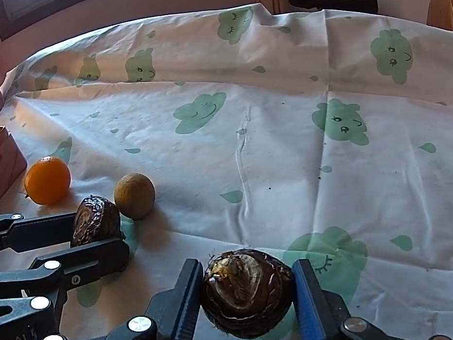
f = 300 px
Prompt: How much is the width of the dark fruit seen at (247, 290) (cm)? A rough figure will do. Leave out the unit.
Response: 3

Prompt: what depth is the dark fruit seen at (247, 290) at
[cm] A rough figure will do. Leave out the unit.
Response: 10

Prompt: Any idea how far the cloth seen at (326, 136) is from the dark fruit seen at (247, 290) (cm)? A rough figure will do. Leave out the unit.
Response: 15

